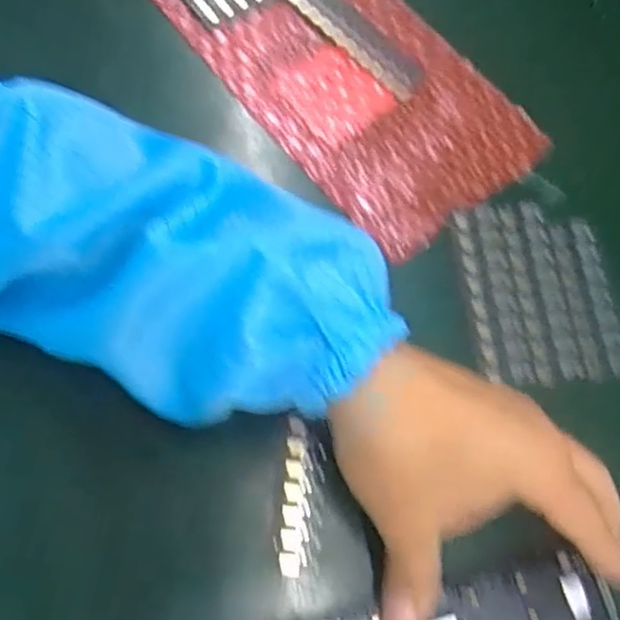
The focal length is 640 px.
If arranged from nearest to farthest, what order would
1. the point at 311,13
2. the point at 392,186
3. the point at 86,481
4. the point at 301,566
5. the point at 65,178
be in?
the point at 65,178 < the point at 301,566 < the point at 86,481 < the point at 392,186 < the point at 311,13

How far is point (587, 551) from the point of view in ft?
0.817

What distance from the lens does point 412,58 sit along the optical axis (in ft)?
1.215

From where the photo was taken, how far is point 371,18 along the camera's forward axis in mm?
375

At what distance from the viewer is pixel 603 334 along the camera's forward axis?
31.9 centimetres

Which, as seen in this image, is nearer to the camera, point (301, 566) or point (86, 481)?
point (301, 566)

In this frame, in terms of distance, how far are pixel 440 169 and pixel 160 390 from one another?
0.645 ft

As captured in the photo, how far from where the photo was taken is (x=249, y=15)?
1.211 ft

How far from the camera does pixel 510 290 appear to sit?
32.6 centimetres

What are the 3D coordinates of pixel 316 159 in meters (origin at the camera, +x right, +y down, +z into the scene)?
(0.003, -0.080, 0.344)

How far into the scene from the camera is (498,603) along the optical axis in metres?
0.260

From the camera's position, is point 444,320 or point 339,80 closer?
point 444,320

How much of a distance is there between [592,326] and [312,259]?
16.9 cm

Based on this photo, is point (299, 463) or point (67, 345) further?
point (299, 463)

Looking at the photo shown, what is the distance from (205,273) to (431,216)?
0.538ft

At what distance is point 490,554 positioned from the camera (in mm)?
275

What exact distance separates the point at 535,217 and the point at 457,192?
0.137 feet

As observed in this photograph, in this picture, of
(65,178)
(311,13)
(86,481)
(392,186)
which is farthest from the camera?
(311,13)

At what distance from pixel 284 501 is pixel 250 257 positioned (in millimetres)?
125

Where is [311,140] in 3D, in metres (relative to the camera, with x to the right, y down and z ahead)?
(0.000, -0.090, 0.345)

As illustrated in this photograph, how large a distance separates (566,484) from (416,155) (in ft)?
0.616

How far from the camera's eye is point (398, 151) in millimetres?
346

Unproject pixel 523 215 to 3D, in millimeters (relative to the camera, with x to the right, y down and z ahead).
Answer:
(111, -49, 341)
